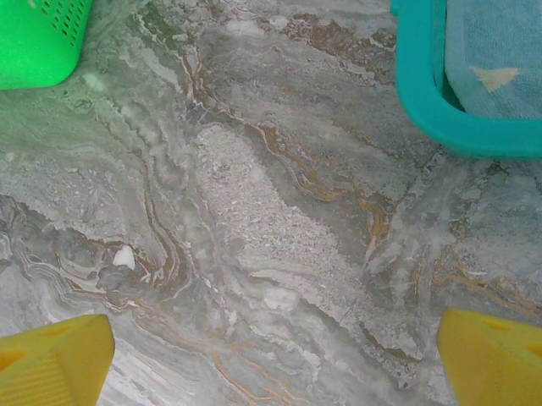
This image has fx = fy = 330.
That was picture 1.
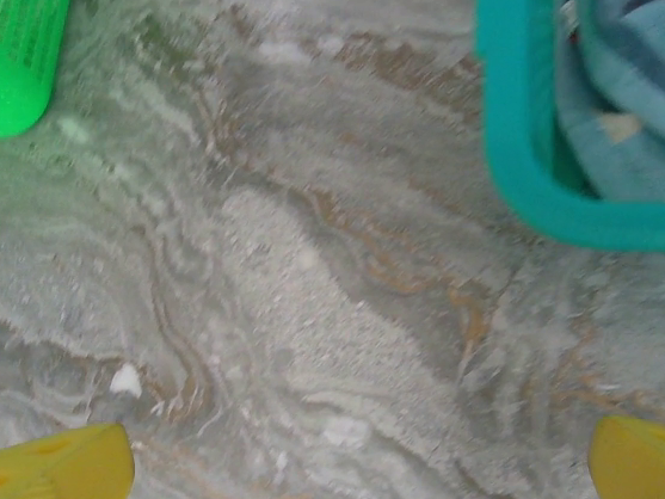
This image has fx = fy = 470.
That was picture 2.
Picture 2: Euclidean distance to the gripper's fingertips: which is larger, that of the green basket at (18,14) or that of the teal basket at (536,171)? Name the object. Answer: the green basket
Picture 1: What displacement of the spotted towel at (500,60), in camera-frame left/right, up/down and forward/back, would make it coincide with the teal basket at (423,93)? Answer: 9.1 centimetres left, 5.1 centimetres down, 8.7 centimetres back
